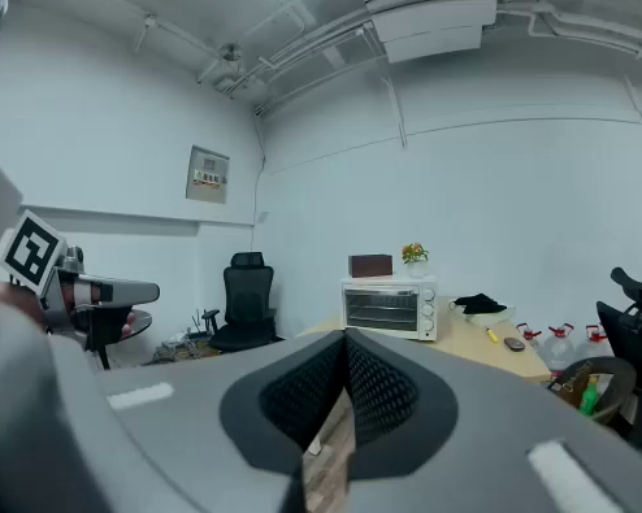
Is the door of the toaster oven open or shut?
It is shut.
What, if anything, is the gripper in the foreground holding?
It is not holding anything.
If I'm looking through this camera, how far away is the point at 282,205? Give it in cm. Digits only.
225.8
How far back is the point at 194,129 relative to the point at 507,205, as seen by the camera? Give it in cm. Digits only.
62.2
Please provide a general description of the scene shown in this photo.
The photo shows a room with pale walls and exposed pipes along the ceiling, viewed over a grey and black gripper in the foreground. A light wooden table holds a countertop appliance, a dark box, a small vase of flowers and several other small items. A black office chair stands in the corner, another gripper-like device with a square black-and-white marker is at the left, and large clear bottles are at the right.
Tell me the distance from the camera to the oven at pixel 389,307. Give it in cm. Digits only.
82.7
Checking: how far is the point at 395,90 from my camera right now? Give it in cm. Digits only.
142.9
